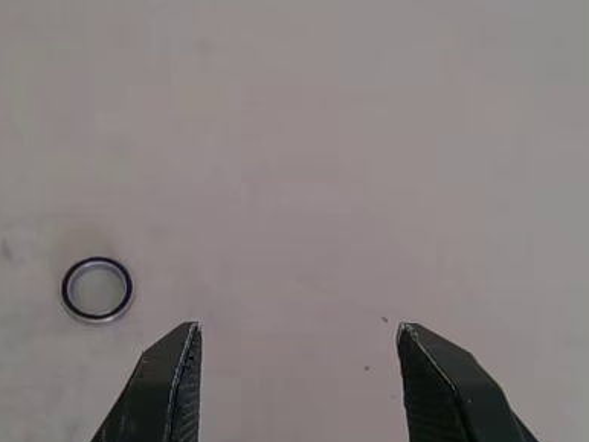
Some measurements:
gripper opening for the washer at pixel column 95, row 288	1.9 centimeters.
